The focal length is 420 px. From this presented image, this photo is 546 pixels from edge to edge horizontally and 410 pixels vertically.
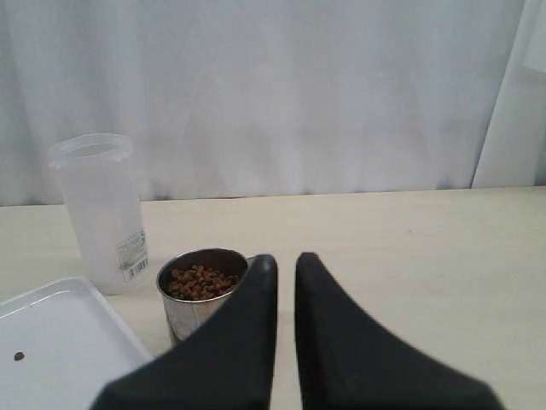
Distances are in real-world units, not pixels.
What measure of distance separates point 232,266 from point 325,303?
33.9 cm

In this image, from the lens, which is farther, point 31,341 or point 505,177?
point 505,177

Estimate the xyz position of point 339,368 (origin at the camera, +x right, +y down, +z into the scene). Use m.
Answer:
(0.010, 0.026, 0.061)

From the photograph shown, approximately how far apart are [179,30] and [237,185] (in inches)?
10.13

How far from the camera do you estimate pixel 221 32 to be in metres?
0.59

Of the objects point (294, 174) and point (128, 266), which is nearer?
point (128, 266)

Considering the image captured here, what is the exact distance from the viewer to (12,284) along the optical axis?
0.52 m

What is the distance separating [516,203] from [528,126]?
0.12 meters

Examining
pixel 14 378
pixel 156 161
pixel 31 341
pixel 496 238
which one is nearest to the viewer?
pixel 14 378

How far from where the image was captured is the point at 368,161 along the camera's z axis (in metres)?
0.69

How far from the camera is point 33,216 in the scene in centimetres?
69.3

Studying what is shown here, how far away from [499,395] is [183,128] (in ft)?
1.72

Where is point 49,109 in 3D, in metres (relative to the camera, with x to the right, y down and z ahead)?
(-0.338, -0.119, 0.644)

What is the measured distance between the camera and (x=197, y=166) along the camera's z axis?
69.3cm

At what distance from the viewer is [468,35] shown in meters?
0.60

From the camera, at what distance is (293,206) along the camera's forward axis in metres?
0.69

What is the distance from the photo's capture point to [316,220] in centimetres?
63.6

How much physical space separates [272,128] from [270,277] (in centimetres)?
57.6

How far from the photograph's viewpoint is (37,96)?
0.63m

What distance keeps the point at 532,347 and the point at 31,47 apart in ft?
2.31

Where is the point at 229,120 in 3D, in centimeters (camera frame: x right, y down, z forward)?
(-6.8, -10.7, 65.6)

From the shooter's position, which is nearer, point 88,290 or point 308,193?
point 88,290

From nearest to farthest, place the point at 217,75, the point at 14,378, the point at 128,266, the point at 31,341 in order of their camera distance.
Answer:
the point at 14,378
the point at 31,341
the point at 128,266
the point at 217,75
